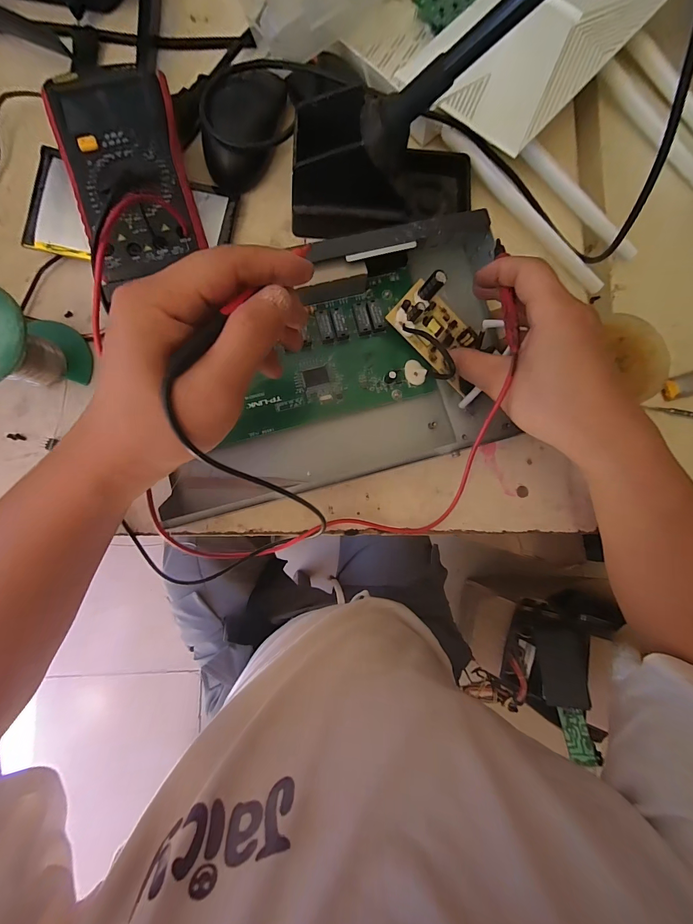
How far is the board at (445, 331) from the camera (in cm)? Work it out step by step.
Edge pixels: (395, 304), (471, 390)
Real size ≈ 9.1 cm
Size in pixels = √((471 - 395)² + (390 - 304)²) = 115 px
Focal length ≈ 340 px
Depth = focal length × real size / size in pixels = 340 × 9.1 / 115 = 26.9 cm
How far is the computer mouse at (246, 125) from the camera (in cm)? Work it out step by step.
Edge pixels: (258, 69), (227, 195)
Real size ≈ 10.8 cm
Size in pixels = √((258 - 227)² + (195 - 69)²) = 130 px
Depth = focal length × real size / size in pixels = 340 × 10.8 / 130 = 28.2 cm
